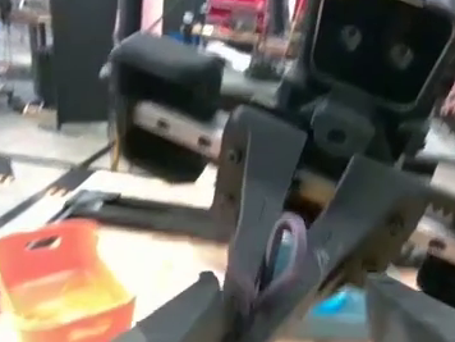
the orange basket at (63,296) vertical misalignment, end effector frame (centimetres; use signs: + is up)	-16.1
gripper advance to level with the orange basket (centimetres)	26.6
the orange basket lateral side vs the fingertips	left
